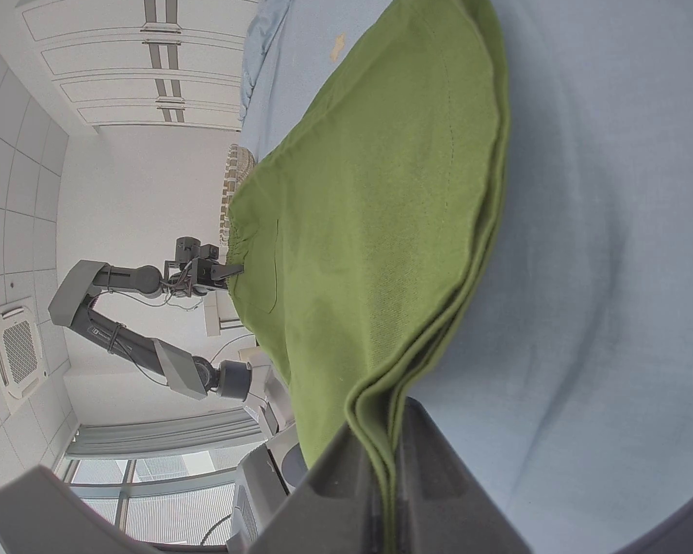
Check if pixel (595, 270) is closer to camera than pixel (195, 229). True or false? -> True.
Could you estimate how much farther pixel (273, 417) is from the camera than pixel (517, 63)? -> 34.3 centimeters.
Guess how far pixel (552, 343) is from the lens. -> 7.1 centimeters.
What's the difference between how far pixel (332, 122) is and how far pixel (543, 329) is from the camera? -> 9.2 centimeters.
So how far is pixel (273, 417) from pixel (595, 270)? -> 48.2 centimeters.
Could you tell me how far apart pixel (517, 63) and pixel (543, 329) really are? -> 10.9 centimeters.
